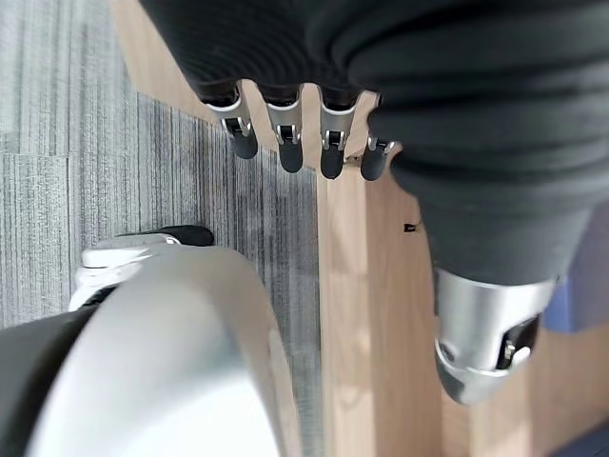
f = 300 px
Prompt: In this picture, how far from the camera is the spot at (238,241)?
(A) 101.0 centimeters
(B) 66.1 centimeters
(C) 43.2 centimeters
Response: B

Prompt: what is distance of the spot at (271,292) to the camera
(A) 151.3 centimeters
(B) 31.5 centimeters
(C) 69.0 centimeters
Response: C

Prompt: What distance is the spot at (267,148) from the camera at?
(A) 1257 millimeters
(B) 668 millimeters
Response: B

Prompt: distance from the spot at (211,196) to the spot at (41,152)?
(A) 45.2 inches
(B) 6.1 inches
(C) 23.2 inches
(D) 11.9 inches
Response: D

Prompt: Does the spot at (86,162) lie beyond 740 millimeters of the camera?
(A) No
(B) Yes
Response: A

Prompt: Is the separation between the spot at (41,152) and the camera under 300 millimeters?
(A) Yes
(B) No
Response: B

